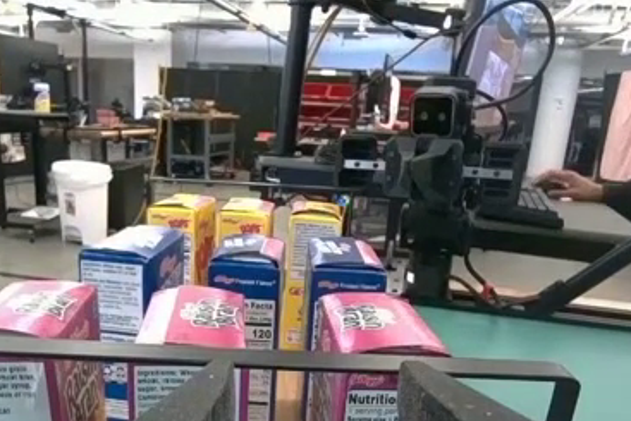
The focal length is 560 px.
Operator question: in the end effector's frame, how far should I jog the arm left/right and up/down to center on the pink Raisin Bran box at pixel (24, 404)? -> 9.5cm to the left and 4.9cm down.
